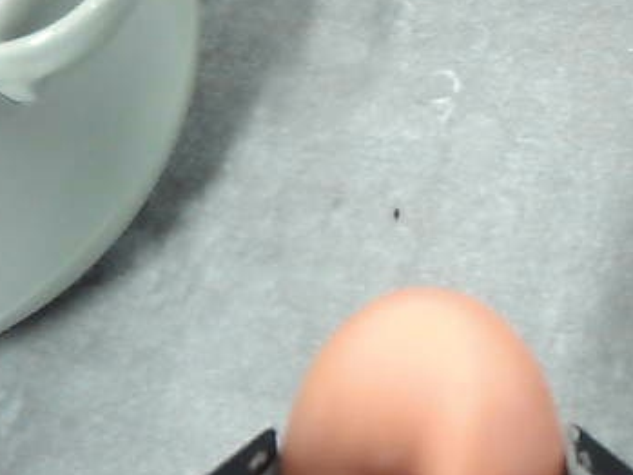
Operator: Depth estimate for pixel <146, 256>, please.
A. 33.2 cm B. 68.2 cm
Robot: A
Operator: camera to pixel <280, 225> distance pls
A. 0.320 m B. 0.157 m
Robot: A
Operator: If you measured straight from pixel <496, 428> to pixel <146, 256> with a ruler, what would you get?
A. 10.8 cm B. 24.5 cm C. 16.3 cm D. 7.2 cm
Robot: B
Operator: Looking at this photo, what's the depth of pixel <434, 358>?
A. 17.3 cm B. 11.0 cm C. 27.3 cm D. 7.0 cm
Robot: B
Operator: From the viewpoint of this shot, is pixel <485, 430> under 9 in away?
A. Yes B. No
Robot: A
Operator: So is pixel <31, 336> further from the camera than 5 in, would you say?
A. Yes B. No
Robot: A
